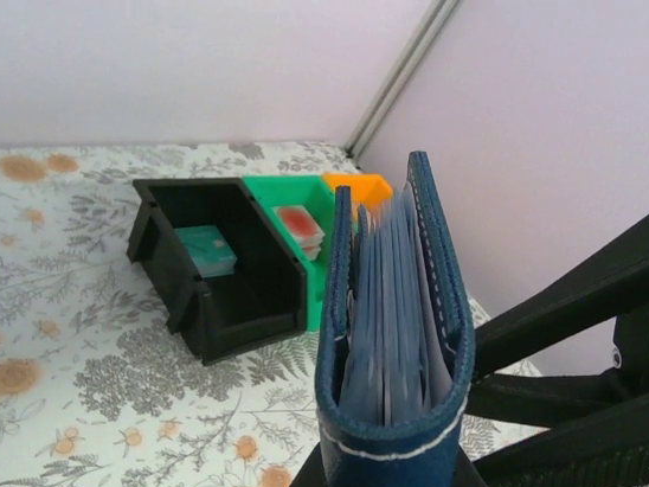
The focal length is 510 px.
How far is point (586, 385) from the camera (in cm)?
14.8
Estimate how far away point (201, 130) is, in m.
0.691
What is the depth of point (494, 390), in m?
0.133
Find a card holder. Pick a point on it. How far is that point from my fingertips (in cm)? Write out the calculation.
Where the fingertips would meet: pixel (389, 468), depth ≈ 9.5 cm
Card holder: pixel (390, 450), depth ≈ 5.2 cm
Forward = object depth - fingertip depth = 5.2 - 9.5 = -4.3 cm
Right of the fingertips ≈ -0.1 cm
Down from the fingertips ≈ -1.7 cm
Total distance = sqrt(forward^2 + right^2 + down^2) = sqrt((-4.3)^2 + (-0.1)^2 + (-1.7)^2) = 4.6 cm
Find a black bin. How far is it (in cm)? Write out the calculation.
Location: (236, 311)
Edge pixels: (169, 179), (262, 344)
Apparent size = sqrt((262 - 169)^2 + (344 - 179)^2) = 189 px
True size ≈ 18.5 cm
Distance = focal length * true size / apparent size = 510 * 18.5 / 189 = 49.9 cm
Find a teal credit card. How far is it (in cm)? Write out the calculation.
Location: (205, 243)
Edge pixels: (195, 226), (224, 275)
Apparent size = sqrt((224 - 195)^2 + (275 - 226)^2) = 57 px
True size ≈ 6.3 cm
Distance = focal length * true size / apparent size = 510 * 6.3 / 57 = 56.4 cm
